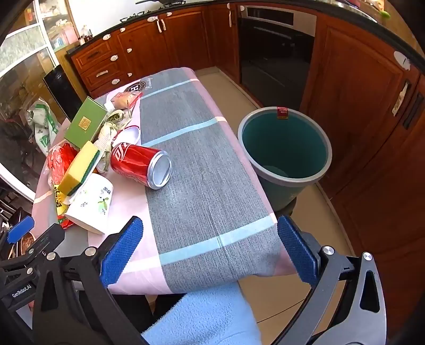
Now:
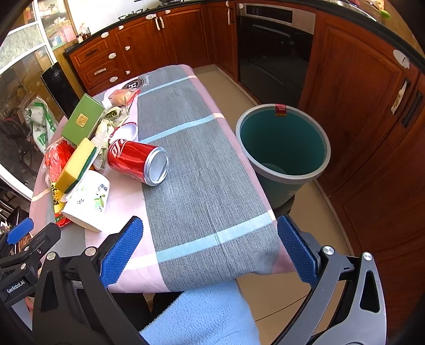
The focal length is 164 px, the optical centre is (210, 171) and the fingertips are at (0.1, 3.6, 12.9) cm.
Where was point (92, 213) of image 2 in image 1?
[95, 216]
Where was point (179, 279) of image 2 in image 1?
[182, 281]
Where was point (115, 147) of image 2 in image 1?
[118, 150]
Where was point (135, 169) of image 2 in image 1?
[138, 172]
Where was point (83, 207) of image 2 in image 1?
[86, 210]
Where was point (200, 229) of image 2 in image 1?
[203, 232]
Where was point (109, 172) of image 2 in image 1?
[112, 175]
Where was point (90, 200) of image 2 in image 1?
[94, 203]
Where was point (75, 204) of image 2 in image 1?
[78, 207]
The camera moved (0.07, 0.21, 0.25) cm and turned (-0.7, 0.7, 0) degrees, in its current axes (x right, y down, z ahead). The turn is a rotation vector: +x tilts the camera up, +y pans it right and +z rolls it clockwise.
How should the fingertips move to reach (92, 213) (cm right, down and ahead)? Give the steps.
Same point in image 1: (95, 216)
Lens distortion: too large to triangulate
Depth: about 18.0 cm
Right of the camera: about -16.6 cm
Down from the camera: about 6.0 cm
Offset = (right, down, depth) - fingertips = (-16.6, 6.0, 18.0) - (0.1, 3.6, 12.9) = (-16.7, 2.4, 5.1) cm
Between the fingers? no
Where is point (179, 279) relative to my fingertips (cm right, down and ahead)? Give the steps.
Same point in image 1: (182, 281)
Lens distortion: too large to triangulate
Depth: about 16.6 cm
Right of the camera: about -3.8 cm
Down from the camera: about 13.3 cm
Offset = (right, down, depth) - fingertips = (-3.8, 13.3, 16.6) - (0.1, 3.6, 12.9) = (-3.9, 9.7, 3.7) cm
Between the fingers? no
